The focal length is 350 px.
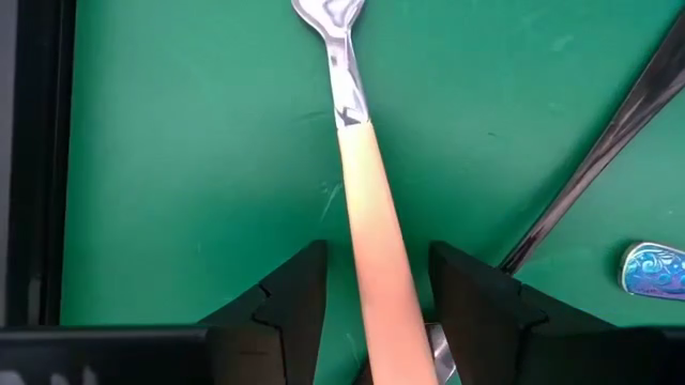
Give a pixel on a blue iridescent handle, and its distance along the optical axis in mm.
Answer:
(655,271), 108 mm

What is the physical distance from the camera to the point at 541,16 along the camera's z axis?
102 mm

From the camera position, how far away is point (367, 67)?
0.345 ft

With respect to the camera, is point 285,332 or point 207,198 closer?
point 285,332

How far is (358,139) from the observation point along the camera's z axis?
0.100 meters

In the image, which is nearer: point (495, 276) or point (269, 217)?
point (495, 276)

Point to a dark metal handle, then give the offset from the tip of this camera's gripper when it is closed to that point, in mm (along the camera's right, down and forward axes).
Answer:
(605, 155), offset (69, -31, -4)

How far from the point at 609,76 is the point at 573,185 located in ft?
0.113

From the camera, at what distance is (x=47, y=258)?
0.112 meters

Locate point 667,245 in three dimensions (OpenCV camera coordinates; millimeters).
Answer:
(102, 16, 109)

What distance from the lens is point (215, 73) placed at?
106mm

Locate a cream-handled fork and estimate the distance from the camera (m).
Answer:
[369, 229], 0.096 m

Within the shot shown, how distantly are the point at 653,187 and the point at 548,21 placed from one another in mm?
61

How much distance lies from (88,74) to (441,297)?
4.95 inches

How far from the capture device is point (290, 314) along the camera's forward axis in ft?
0.209

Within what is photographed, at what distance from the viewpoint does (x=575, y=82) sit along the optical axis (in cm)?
10.4

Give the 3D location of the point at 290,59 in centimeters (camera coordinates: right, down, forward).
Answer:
(-1.7, -4.2, 10.5)

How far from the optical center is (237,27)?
105 millimetres

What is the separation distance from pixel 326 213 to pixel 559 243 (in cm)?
7.5
